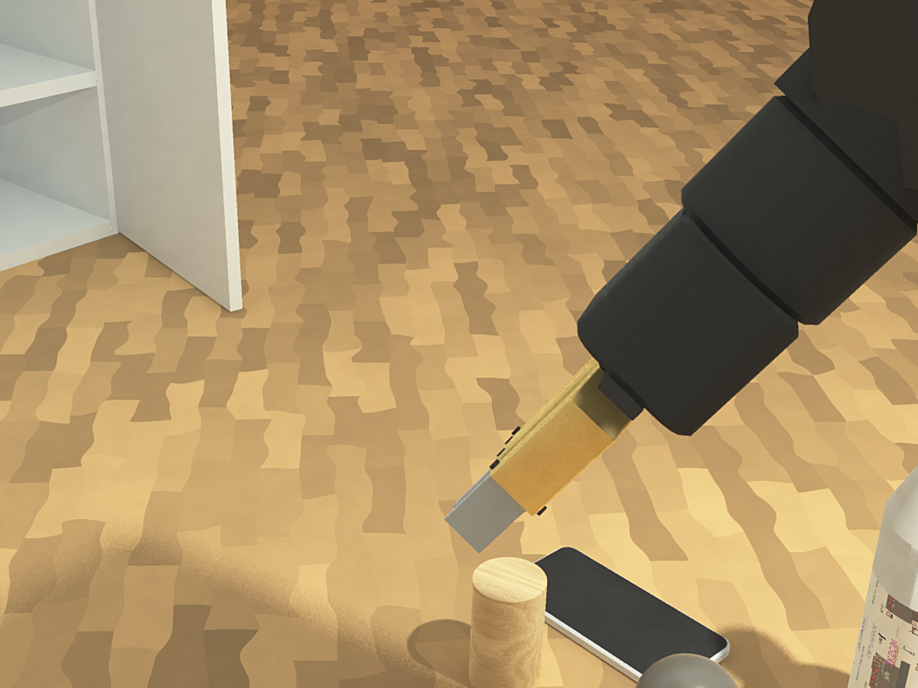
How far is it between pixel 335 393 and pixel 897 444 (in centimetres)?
50.0

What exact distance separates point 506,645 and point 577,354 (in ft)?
1.654

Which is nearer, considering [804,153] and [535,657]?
[804,153]

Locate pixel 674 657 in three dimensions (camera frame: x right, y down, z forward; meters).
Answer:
(0.127, 0.185, 0.753)

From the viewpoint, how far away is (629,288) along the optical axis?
0.448 metres

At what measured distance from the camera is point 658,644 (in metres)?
0.847

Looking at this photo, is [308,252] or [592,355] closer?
[592,355]

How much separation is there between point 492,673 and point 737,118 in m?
1.407

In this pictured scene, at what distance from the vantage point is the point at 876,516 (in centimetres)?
100.6

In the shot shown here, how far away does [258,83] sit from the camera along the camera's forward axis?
2139mm

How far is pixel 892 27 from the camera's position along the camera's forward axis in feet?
1.335

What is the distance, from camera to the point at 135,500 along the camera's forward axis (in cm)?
100.1

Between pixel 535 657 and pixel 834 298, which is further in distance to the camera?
pixel 535 657

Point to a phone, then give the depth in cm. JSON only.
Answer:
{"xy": [619, 616], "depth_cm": 87.2}

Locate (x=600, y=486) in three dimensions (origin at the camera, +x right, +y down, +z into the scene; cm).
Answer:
(11.5, 11.6, 103.6)

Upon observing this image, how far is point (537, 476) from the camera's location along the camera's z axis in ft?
1.581

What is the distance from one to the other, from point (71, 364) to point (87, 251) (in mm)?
286

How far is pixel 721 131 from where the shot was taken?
1.951 metres
